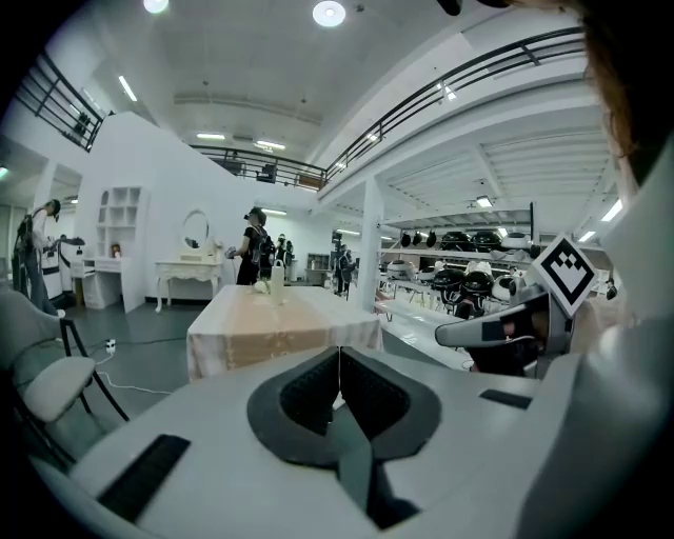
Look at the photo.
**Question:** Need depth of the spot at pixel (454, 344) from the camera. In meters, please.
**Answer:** I'd estimate 0.143 meters.

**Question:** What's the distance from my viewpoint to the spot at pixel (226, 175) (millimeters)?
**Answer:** I'd estimate 2171 millimeters.

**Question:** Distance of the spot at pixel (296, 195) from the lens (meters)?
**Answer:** Depth: 4.288 meters.

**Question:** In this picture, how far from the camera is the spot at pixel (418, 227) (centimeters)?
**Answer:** Its depth is about 227.0 centimeters.

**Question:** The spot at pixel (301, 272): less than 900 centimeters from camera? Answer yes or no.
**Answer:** yes

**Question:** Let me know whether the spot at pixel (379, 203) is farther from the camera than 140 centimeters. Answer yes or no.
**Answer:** yes

